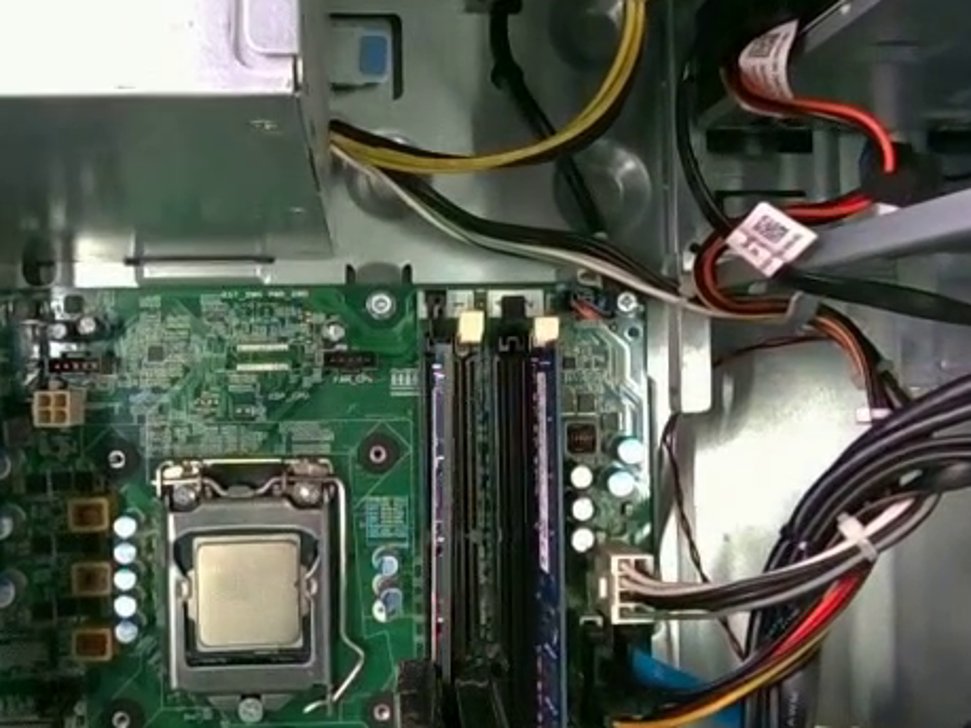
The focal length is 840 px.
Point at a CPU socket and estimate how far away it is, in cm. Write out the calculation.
Pixel: (250, 521)
Endpoints: (251, 462), (251, 693)
Apparent size = 693 - 462 = 231 px
Physical size: about 6.5 cm
Depth = focal length * physical size / apparent size = 840 * 6.5 / 231 = 23.6 cm
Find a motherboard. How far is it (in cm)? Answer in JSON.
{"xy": [159, 528], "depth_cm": 24.0}
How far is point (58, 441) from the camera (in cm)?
24.1
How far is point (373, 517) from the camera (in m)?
0.245
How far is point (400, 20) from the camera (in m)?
0.259
